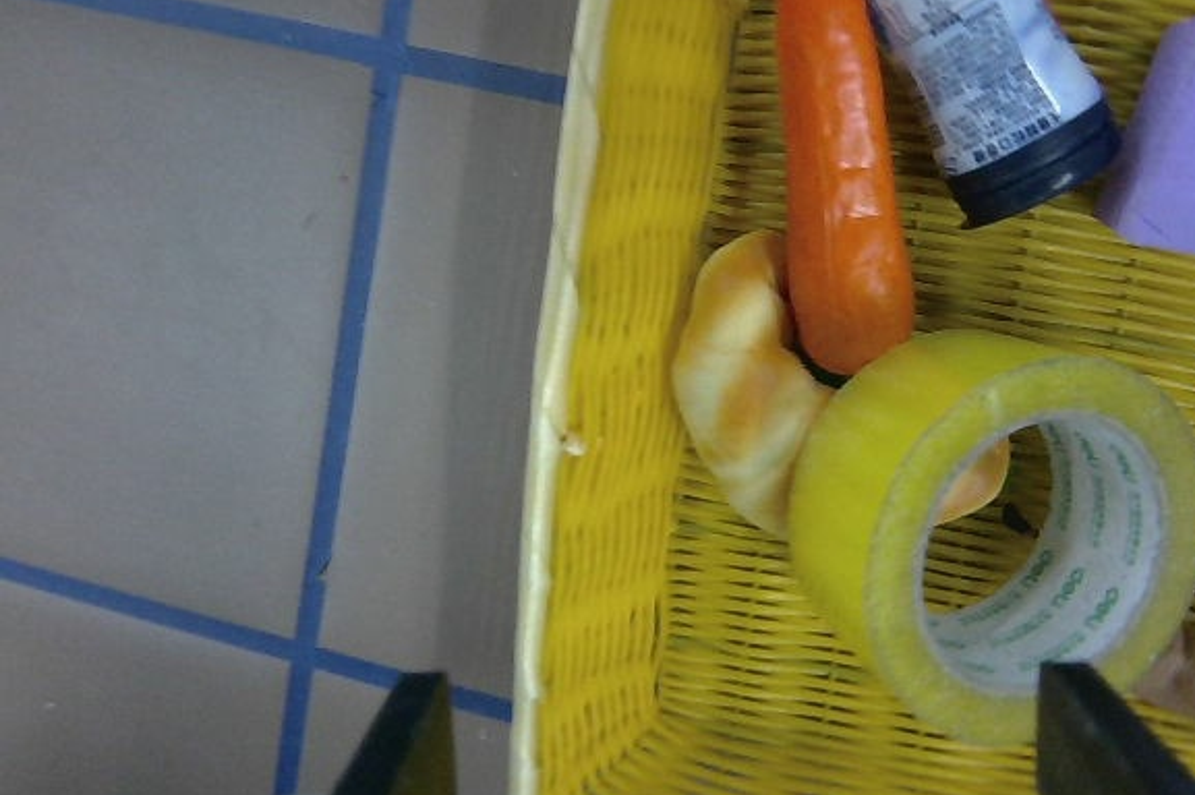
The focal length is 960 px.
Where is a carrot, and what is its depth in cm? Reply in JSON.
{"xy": [850, 263], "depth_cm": 27.9}
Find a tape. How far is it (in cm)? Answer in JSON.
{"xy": [1102, 589], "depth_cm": 28.3}
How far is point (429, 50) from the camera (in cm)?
33.3
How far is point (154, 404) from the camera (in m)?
0.379
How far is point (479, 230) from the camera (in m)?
0.343
